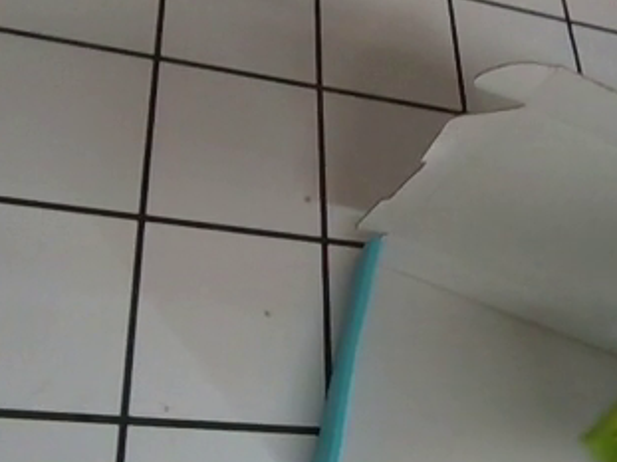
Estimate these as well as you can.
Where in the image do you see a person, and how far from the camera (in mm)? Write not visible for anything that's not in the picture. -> not visible
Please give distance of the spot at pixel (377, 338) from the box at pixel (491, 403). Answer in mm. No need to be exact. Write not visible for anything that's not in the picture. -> 70 mm
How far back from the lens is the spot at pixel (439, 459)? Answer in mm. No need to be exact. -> 408 mm
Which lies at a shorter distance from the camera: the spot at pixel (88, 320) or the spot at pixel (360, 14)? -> the spot at pixel (88, 320)
